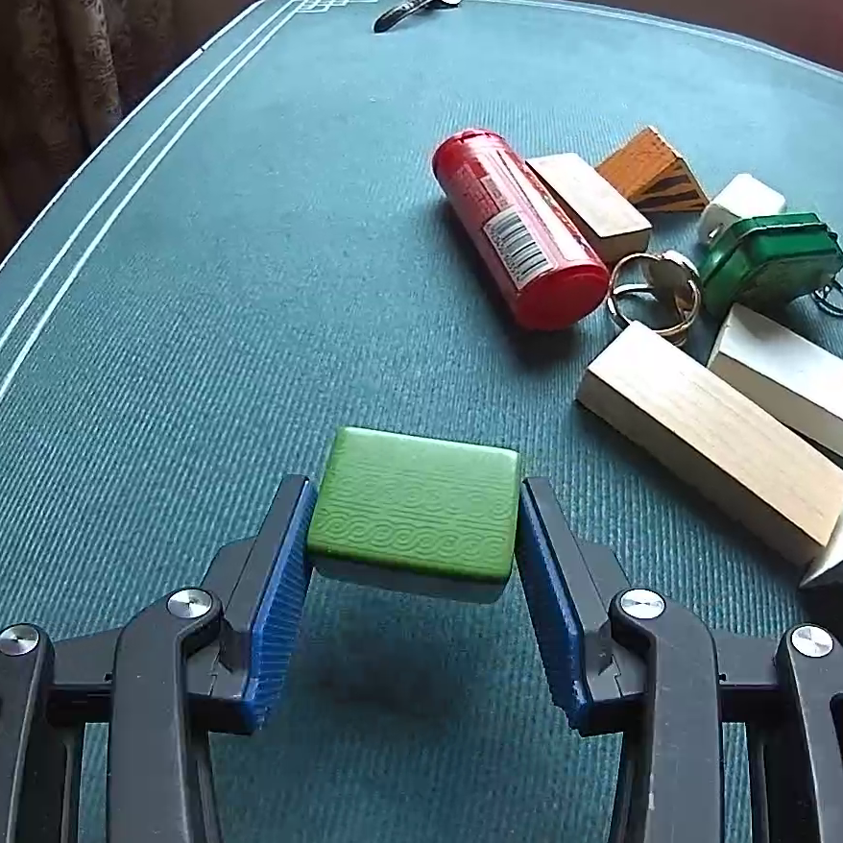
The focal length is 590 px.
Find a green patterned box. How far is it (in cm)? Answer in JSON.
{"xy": [407, 515], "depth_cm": 10.4}
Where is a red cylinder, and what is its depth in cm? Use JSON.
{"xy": [535, 254], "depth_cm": 18.0}
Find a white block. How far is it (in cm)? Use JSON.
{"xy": [823, 397], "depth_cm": 15.8}
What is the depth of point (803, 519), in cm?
13.1
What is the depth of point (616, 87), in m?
0.343
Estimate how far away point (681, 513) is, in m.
0.149
